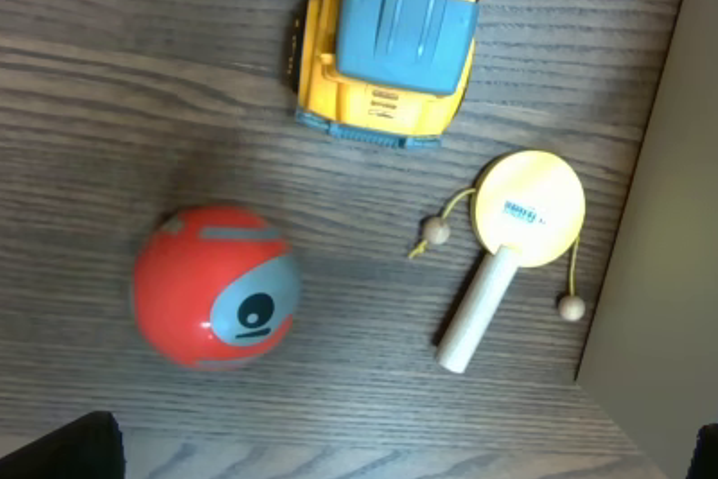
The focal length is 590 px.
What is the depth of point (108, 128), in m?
0.22
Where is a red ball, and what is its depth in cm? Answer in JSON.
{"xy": [218, 273], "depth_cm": 18.6}
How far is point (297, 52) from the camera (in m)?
0.22
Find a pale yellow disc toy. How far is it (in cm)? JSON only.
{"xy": [528, 207], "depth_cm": 24.8}
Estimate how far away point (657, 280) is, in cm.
23.3
